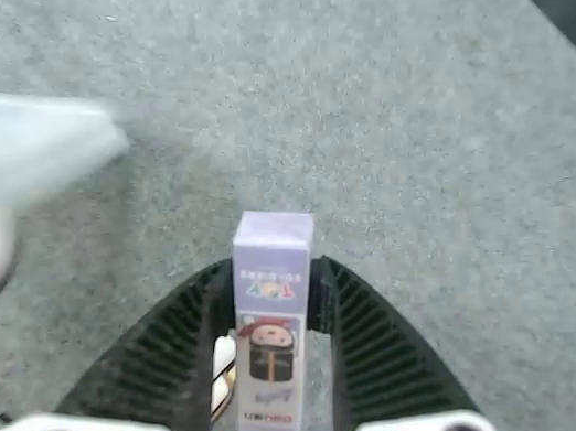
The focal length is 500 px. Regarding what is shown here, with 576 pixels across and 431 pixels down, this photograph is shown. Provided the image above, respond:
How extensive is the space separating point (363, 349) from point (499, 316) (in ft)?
0.784

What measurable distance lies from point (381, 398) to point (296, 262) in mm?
40

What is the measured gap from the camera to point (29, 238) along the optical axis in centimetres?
28.9

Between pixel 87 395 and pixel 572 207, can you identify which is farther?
pixel 572 207

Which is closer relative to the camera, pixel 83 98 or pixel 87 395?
pixel 87 395

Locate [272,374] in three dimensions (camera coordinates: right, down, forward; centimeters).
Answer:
(-0.4, 4.1, 13.0)

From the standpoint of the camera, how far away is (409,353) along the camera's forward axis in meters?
0.098

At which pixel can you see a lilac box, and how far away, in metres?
(273, 243), 0.117 metres

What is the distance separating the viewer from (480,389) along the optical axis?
0.297 meters

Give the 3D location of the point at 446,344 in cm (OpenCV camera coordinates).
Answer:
(9.5, 7.7, 30.0)

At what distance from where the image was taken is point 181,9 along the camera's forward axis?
32.4 cm

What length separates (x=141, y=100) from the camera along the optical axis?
1.018ft

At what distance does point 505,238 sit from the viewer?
0.317 meters

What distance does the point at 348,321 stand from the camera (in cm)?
10.9

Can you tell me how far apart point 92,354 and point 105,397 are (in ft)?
0.695

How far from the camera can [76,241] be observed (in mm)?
291

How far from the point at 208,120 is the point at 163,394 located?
0.242 meters

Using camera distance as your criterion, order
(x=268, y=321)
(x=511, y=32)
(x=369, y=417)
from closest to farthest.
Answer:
(x=369, y=417) → (x=268, y=321) → (x=511, y=32)
